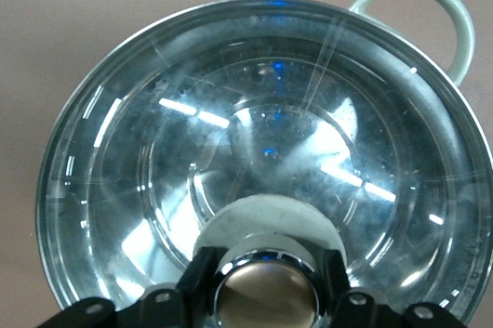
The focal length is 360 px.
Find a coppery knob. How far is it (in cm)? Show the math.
Position in the image: (268, 312)
Edge pixels: (215, 305), (316, 305)
Apparent size = 316 - 215 = 101 px
Actual size ≈ 3.7 cm
Distance from the camera = focal length · actual size / apparent size = 360 · 3.7 / 101 = 13.2 cm
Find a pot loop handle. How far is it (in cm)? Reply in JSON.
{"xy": [428, 11], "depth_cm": 29.7}
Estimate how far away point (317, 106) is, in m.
0.233
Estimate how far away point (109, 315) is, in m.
0.106
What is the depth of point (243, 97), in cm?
22.2
